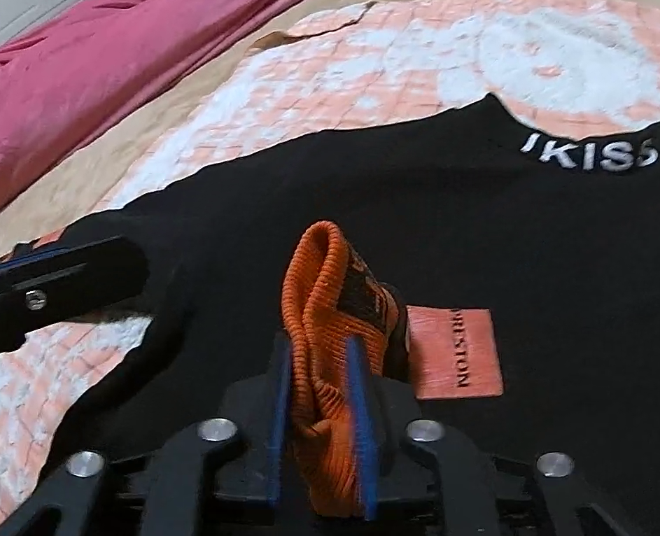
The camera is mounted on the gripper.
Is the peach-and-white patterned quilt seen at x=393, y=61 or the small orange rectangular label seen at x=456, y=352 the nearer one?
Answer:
the small orange rectangular label
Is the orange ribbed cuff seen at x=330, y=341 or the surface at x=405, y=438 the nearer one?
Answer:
the surface at x=405, y=438
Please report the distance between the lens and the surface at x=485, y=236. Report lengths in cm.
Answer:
about 22.2 cm
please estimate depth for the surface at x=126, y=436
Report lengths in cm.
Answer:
about 20.0 cm
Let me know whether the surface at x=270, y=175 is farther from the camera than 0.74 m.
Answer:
no
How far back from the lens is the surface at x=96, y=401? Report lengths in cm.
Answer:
about 20.9 cm
